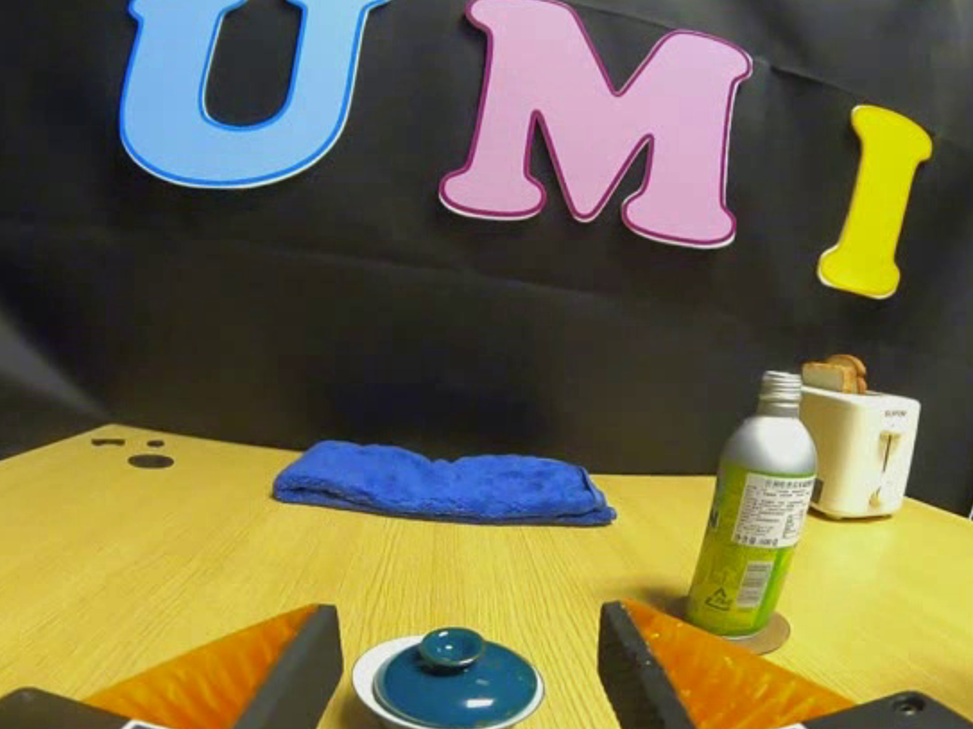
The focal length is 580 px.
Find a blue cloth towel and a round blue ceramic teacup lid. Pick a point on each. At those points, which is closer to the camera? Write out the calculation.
Blue cloth towel: pixel (355, 477), depth ≈ 60.0 cm
Round blue ceramic teacup lid: pixel (457, 683), depth ≈ 18.9 cm
Comparison: 18.9 < 60.0
Answer: round blue ceramic teacup lid
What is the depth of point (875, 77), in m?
0.644
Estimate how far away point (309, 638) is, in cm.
11.8
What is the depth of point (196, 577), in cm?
33.8
